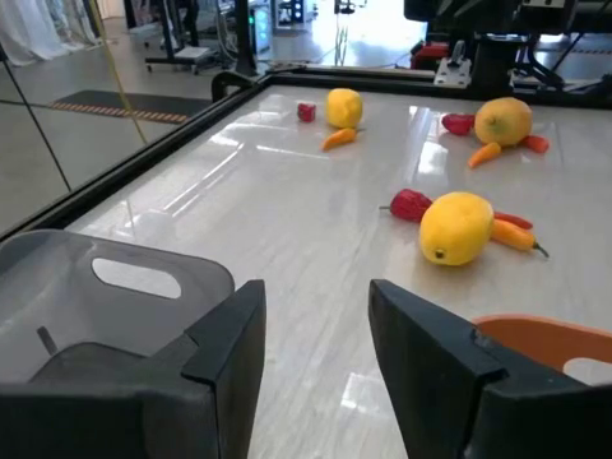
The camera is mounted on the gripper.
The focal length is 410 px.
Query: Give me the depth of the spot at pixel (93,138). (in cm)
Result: 289.5
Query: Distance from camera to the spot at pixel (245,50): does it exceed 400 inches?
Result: no
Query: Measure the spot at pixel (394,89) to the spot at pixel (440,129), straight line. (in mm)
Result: 170
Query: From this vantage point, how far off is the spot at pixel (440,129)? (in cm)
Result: 56.0
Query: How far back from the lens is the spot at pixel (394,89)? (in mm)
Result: 695
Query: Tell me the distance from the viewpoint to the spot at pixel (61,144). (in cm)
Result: 281.9
